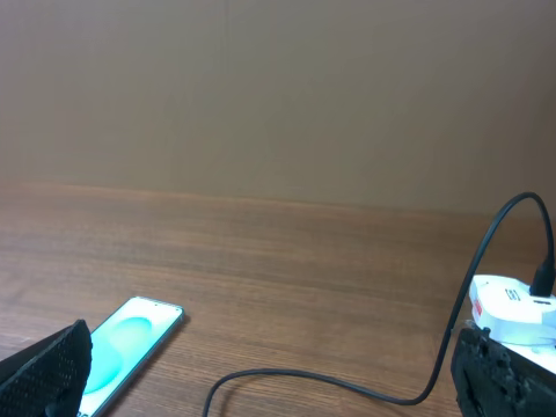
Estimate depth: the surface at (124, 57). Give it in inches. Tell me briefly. Measured from the camera, the surface at (124, 57) is 24.0in away.
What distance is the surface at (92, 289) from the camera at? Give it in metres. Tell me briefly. The estimated depth of the surface at (92, 289) from the camera is 0.430m.
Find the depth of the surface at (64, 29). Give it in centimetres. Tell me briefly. The distance from the camera to the surface at (64, 29) is 61.0cm.
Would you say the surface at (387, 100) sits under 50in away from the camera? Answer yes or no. yes
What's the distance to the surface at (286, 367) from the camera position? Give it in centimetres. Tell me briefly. In this image, the depth of the surface at (286, 367) is roughly 32.5cm.
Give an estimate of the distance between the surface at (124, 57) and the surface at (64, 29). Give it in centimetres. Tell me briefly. The estimated distance from the surface at (64, 29) to the surface at (124, 57) is 11.2cm.
